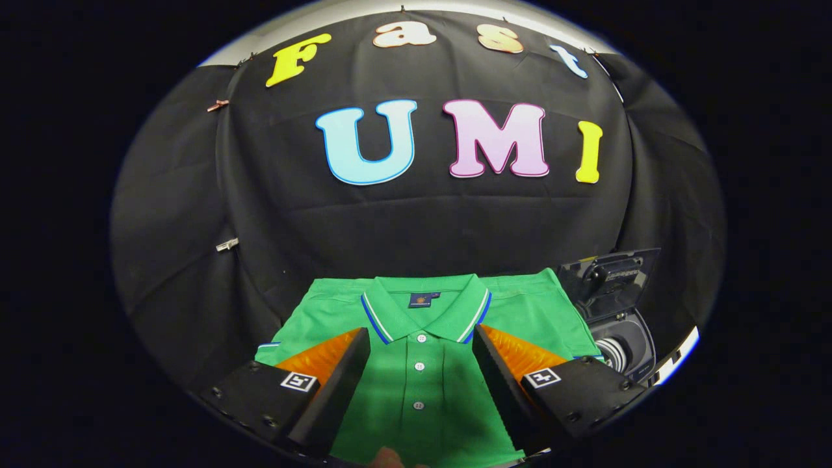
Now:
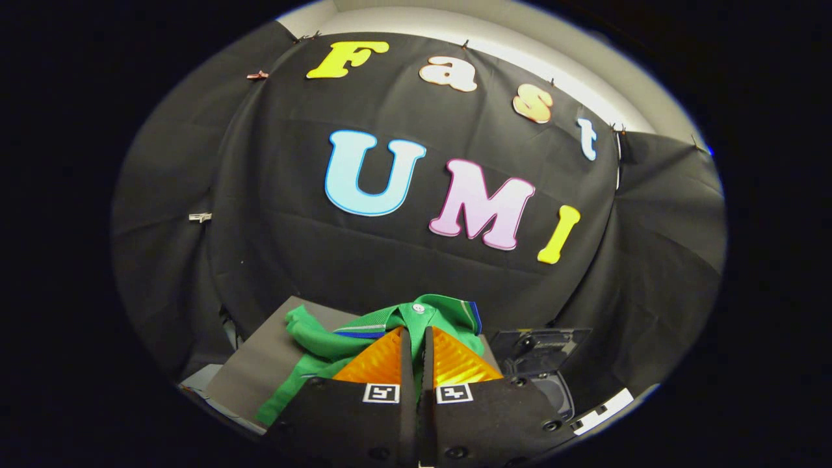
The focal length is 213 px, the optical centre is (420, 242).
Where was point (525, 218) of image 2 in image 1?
[547, 140]
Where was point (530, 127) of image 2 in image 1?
[509, 58]
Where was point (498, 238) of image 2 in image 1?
[527, 165]
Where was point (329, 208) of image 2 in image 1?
[343, 189]
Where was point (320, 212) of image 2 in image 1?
[337, 196]
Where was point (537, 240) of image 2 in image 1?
[569, 161]
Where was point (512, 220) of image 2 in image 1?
[534, 144]
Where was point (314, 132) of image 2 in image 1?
[299, 126]
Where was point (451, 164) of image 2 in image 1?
[447, 107]
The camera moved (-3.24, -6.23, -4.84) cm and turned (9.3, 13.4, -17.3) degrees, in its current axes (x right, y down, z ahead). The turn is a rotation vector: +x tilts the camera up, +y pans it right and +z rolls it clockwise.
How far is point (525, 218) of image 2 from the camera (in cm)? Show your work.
Same point in image 1: (547, 140)
Lens distortion: too large to triangulate
Depth by eye ≈ 79.0 cm
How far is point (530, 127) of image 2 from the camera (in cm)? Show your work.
Same point in image 1: (509, 58)
Lens distortion: too large to triangulate
Depth by eye ≈ 67.8 cm
